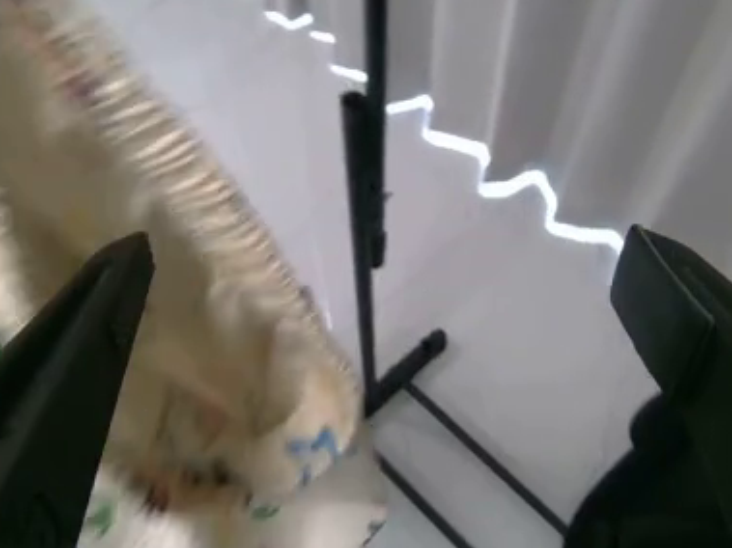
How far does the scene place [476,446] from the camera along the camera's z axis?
3.794ft

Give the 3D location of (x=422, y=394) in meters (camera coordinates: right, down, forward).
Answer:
(0.105, 0.232, 1.212)

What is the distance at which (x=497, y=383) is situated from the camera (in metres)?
1.212

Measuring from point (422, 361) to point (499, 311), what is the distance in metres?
0.197

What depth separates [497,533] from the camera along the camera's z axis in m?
1.083

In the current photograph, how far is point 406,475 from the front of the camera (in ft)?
3.721

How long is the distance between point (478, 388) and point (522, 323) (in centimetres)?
16.8

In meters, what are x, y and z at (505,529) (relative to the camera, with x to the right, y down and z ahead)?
(0.236, 0.438, 1.085)

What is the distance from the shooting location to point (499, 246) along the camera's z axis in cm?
136.8

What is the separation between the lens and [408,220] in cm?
141.8

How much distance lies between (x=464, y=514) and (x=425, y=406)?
0.666 ft

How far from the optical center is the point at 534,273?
1324 mm

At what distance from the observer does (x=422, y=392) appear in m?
1.214

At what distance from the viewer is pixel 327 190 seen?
147.9 centimetres

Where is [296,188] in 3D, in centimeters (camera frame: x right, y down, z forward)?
(-16.8, -20.5, 149.0)
